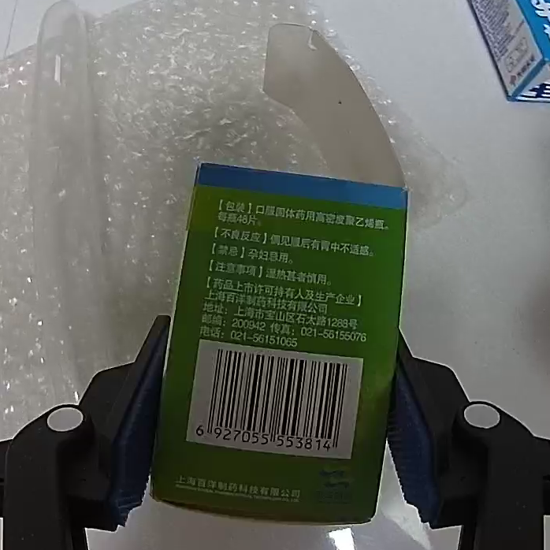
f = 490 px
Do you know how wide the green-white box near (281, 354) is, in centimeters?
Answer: 4.5cm
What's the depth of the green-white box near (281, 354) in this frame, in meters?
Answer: 0.093m
